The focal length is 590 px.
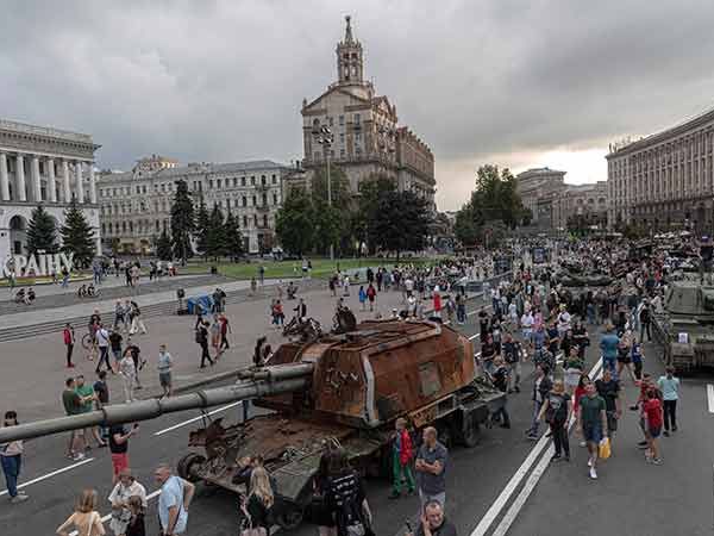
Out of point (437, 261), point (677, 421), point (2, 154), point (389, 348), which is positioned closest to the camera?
point (389, 348)

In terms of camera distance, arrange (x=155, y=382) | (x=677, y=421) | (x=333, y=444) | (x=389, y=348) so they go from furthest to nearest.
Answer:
(x=155, y=382) > (x=677, y=421) > (x=389, y=348) > (x=333, y=444)

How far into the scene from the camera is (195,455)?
9.49 m

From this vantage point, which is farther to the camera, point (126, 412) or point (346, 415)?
point (346, 415)

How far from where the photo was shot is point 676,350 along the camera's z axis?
51.0ft

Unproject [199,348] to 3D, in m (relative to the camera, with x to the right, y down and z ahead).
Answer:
(-6.23, 3.17, 23.09)

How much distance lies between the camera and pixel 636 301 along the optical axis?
83.6 ft

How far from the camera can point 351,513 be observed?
268 inches

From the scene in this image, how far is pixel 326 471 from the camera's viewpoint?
7115mm

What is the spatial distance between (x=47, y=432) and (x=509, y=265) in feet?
162

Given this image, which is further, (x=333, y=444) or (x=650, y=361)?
(x=650, y=361)

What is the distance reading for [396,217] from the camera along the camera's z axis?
64773 mm

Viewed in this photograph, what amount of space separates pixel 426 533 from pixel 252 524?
2277mm

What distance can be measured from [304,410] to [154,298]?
3113cm

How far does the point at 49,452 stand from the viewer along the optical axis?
40.0 feet

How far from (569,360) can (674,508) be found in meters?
4.30

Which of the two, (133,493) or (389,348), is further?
(389,348)

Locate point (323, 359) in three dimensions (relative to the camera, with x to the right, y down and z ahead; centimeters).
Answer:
(-57, 152, 987)

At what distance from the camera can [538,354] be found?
1439 centimetres

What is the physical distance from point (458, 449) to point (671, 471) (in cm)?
355

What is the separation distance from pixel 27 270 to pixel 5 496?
43.9 m

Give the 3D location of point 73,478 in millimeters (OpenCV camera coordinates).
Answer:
(-5176, 3830, 10566)

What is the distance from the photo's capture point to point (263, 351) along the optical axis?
53.6 feet
